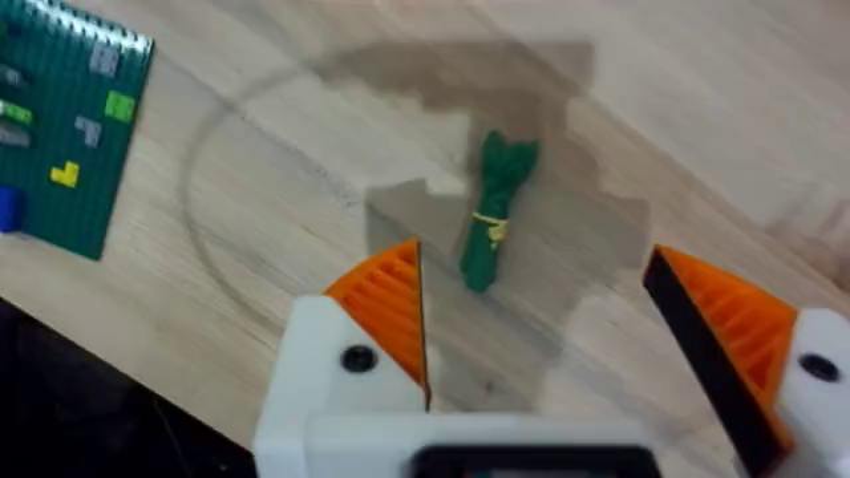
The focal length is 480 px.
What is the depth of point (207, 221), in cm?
33.7
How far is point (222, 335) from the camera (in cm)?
35.9
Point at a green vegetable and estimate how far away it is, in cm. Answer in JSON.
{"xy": [494, 209], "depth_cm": 30.3}
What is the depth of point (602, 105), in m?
0.304
